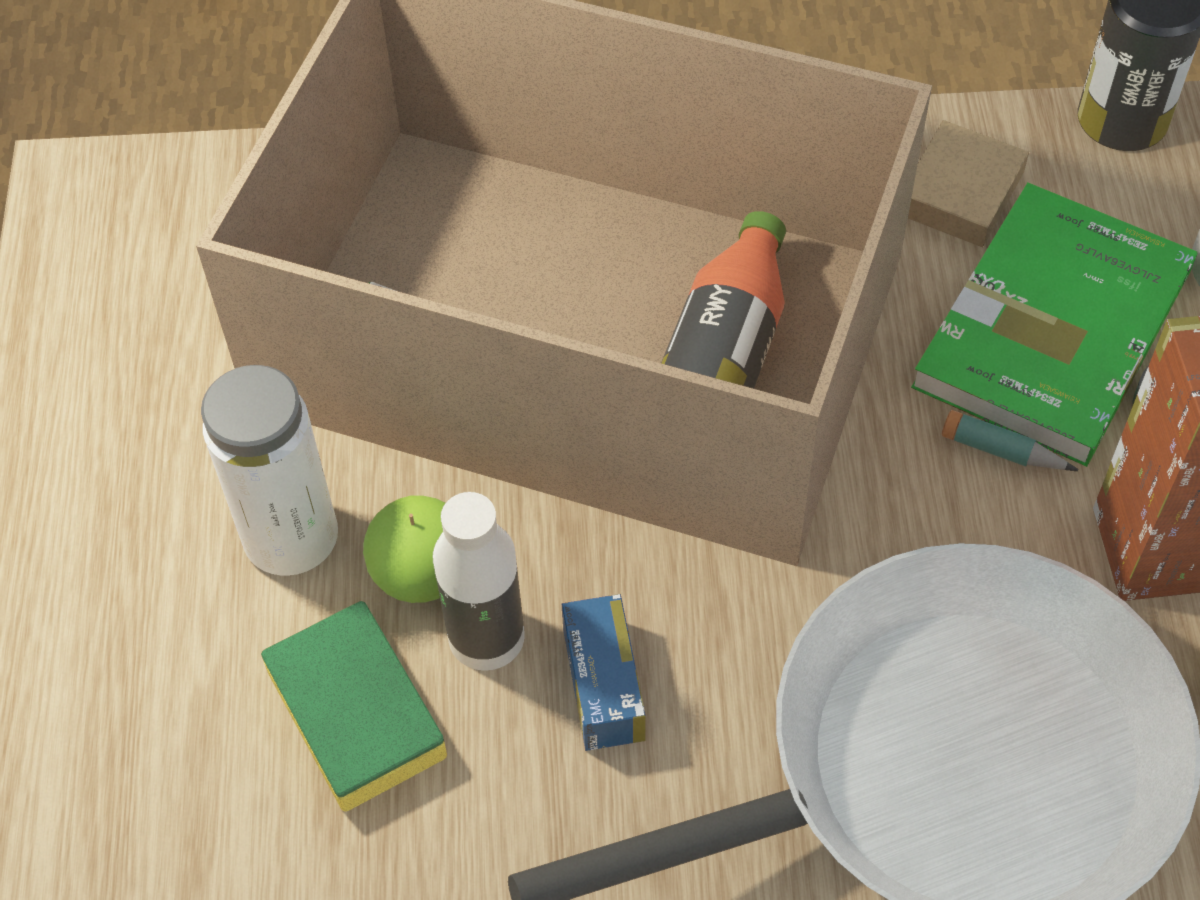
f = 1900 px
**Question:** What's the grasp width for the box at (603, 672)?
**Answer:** I'd estimate 3.8 cm.

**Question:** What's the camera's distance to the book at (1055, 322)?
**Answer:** The book at (1055, 322) sits about 126.3 cm away.

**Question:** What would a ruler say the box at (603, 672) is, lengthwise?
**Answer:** around 8.8 cm

